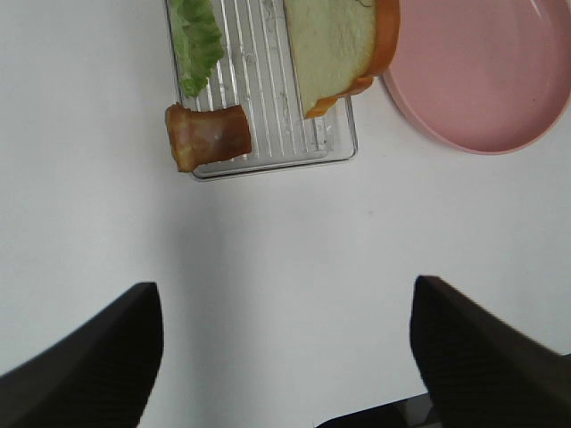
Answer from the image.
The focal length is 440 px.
Q: Say someone nudges the lettuce at pixel <197, 35> straight toward the middle of the picture. Would it slide right or left?
A: Right
Q: In the camera image, which side of the lettuce at pixel <197, 35>, right or left, is the one nearer the gripper?
A: Right
